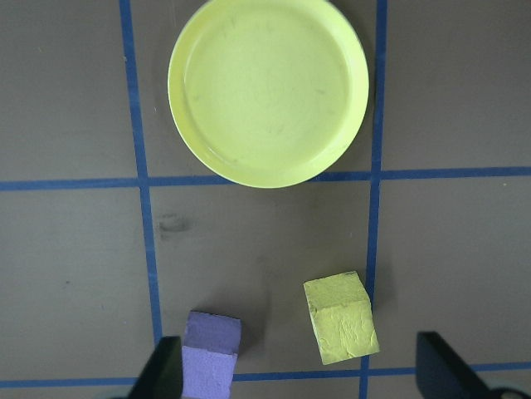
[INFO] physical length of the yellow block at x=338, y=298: 8 cm
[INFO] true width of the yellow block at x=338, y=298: 6 cm
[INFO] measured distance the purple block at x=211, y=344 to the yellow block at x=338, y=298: 13 cm
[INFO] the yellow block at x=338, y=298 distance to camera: 38 cm
